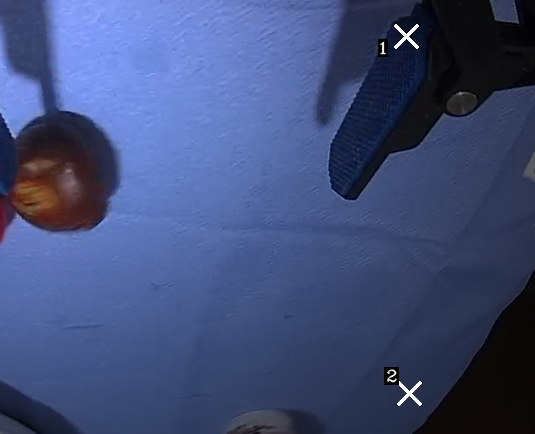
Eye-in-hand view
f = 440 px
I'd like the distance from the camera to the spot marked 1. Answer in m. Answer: The depth is 0.077 m.
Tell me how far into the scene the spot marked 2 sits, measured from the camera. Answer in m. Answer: It's about 0.299 m away.
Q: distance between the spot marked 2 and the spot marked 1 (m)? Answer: Just about 0.285 m.
